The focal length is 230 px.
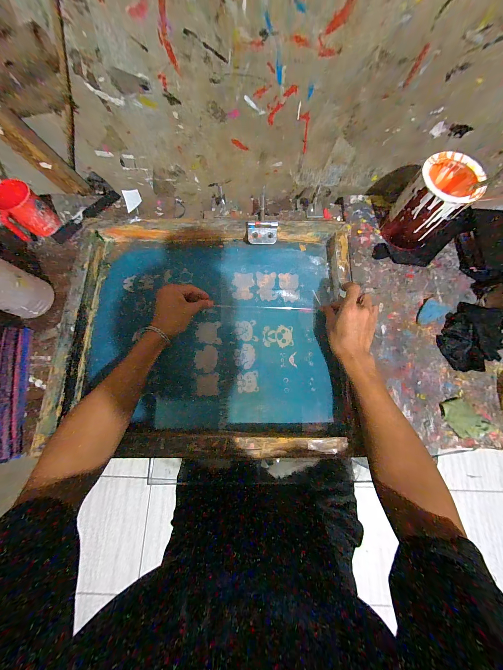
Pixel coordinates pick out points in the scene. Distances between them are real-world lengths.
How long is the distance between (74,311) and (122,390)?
19.7 cm

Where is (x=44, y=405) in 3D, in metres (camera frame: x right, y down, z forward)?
(-0.338, 0.115, 0.373)

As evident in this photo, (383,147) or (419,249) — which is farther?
(419,249)

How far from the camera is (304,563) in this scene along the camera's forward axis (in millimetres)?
342

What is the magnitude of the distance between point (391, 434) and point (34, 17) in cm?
74.4

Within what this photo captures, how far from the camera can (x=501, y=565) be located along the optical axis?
83.4 cm

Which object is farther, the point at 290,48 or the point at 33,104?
the point at 33,104

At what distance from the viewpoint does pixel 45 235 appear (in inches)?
19.21

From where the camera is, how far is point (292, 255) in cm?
49.9

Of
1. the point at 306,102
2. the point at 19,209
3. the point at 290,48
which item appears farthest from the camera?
the point at 19,209

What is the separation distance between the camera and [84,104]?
1.297ft

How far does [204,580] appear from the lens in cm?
30.6

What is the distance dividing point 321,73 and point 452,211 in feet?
1.01

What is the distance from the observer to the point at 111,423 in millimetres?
325

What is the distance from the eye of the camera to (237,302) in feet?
1.54

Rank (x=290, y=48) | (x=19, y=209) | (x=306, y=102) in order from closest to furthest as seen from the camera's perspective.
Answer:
1. (x=290, y=48)
2. (x=306, y=102)
3. (x=19, y=209)

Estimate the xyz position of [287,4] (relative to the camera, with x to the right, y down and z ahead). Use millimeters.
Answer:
(46, -417, 288)

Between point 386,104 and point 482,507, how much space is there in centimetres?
135.4

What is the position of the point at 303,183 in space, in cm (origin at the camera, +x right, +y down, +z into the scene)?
(12.0, -35.1, 53.0)

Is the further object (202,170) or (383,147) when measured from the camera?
(202,170)

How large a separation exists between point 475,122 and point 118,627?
0.87 meters

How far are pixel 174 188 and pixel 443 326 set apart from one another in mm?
669

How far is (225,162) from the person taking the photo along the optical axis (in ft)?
1.61
